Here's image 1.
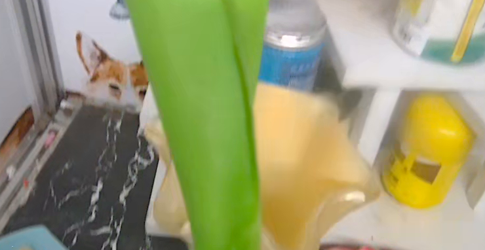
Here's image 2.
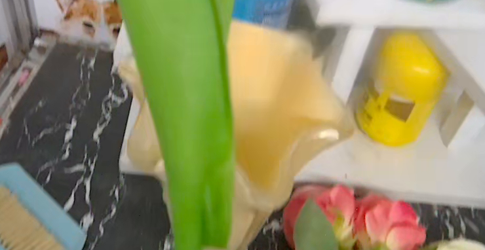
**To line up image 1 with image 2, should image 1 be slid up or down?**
up

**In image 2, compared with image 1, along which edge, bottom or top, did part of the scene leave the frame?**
top

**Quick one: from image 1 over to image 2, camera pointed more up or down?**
down

